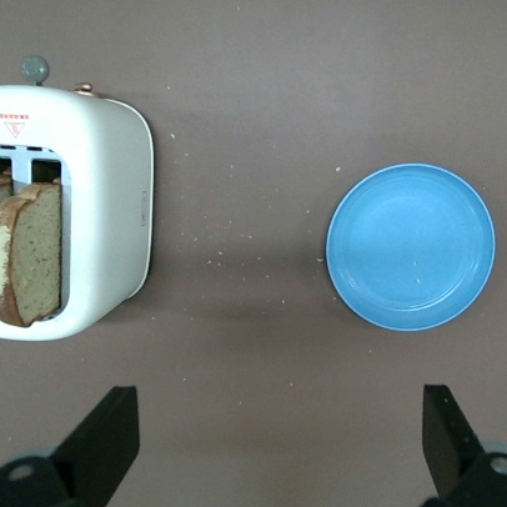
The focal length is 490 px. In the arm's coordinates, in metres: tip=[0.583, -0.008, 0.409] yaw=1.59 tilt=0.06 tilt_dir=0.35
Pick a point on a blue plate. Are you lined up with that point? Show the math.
Blue plate: pixel (408, 246)
Going straight down, the gripper lands at: (297, 214)
Error right in the image ≈ 0.132 m
Error up in the image ≈ -0.041 m
Image right, in the arm's axes = (cos(yaw), sin(yaw)) = (cos(1.59), sin(1.59)) = (-0.019, 1.000)
Image up, in the arm's axes = (-sin(yaw), cos(yaw)) = (-1.000, -0.019)
Move = error right × image right + error up × image up = 0.132 × (-0.019, 1.000) + (-0.041) × (-1.000, -0.019) = (0.038, 0.133) m
Target = tip + move = (0.583, -0.008) + (0.038, 0.133) = (0.621, 0.125) m
Length of the move = √(0.038² + 0.133²) = 0.138 m
Lined up (within 0.02 m)? 0.138 ≥ 0.02, so no
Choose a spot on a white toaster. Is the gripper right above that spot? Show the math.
White toaster: pixel (98, 209)
Going straight down, the gripper lands at: (297, 214)
Error right in the image ≈ -0.170 m
Error up in the image ≈ 0.031 m
Image right, in the arm's axes = (cos(yaw), sin(yaw)) = (cos(1.59), sin(1.59)) = (-0.019, 1.000)
Image up, in the arm's axes = (-sin(yaw), cos(yaw)) = (-1.000, -0.019)
Move = error right × image right + error up × image up = -0.170 × (-0.019, 1.000) + 0.031 × (-1.000, -0.019) = (-0.028, -0.171) m
Target = tip + move = (0.583, -0.008) + (-0.028, -0.171) = (0.555, -0.179) m
Length of the move = √((-0.028)² + (-0.171)²) = 0.173 m
Lined up (within 0.02 m)? 0.173 ≥ 0.02, so no
